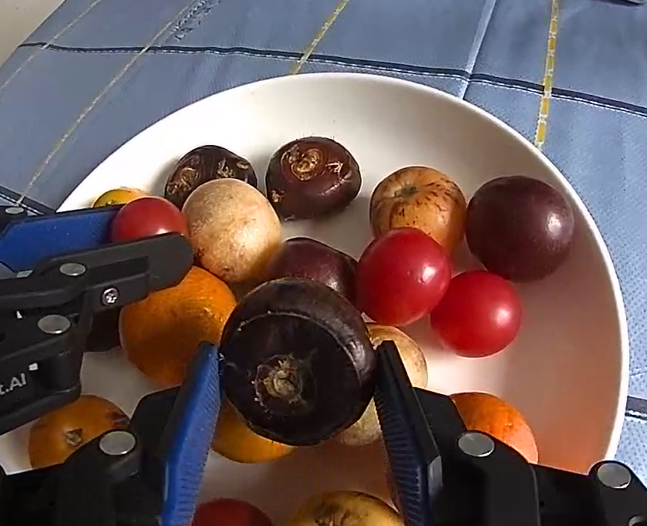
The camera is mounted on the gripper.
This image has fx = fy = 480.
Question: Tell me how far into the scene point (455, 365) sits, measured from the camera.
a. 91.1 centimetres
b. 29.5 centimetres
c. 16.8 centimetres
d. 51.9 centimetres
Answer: c.

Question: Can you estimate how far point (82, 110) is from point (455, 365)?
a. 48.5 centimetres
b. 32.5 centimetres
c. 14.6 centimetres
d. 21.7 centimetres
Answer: b.

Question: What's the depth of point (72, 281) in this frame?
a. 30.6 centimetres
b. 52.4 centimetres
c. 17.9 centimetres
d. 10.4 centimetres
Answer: d.

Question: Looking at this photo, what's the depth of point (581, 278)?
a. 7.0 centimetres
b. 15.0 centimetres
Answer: b.

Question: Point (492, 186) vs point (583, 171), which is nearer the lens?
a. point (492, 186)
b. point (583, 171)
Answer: a.

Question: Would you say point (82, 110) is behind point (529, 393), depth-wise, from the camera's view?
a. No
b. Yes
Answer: b.

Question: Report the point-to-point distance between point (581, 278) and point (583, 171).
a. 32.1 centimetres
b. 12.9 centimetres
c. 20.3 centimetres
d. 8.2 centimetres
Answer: d.

